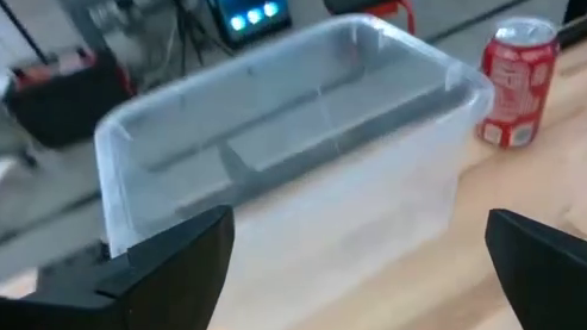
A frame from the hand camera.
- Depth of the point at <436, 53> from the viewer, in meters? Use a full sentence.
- The point at <436, 53> appears at a camera distance of 0.280 m.
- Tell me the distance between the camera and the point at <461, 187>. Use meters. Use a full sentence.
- Looking through the camera, the point at <461, 187> is about 0.372 m away.
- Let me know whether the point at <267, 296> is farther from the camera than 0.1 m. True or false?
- True.
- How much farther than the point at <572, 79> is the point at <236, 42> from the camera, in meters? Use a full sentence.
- Seen from the camera, the point at <236, 42> lies further off than the point at <572, 79> by about 2.188 m.
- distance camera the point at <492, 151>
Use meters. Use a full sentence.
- The range from the camera to the point at <492, 151> is 0.394 m.
